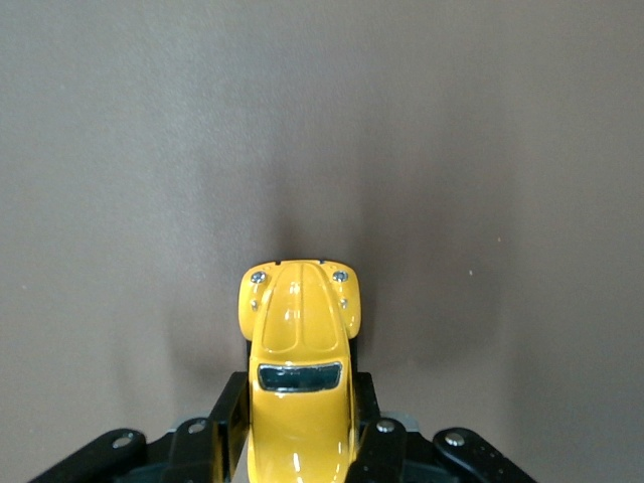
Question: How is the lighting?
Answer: The light is soft and rather dim, with blurry shadows on the surface.

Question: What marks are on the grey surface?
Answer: A few tiny pale specks

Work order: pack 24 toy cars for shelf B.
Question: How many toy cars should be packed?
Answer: 24 toy cars

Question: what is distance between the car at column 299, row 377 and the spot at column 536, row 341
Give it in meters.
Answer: 0.111 metres.

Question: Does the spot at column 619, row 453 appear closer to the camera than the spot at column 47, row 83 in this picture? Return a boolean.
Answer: False

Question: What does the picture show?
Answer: A black gripper holds a small toy vehicle above a plain grey surface.

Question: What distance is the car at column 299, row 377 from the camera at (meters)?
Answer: 0.134 metres.

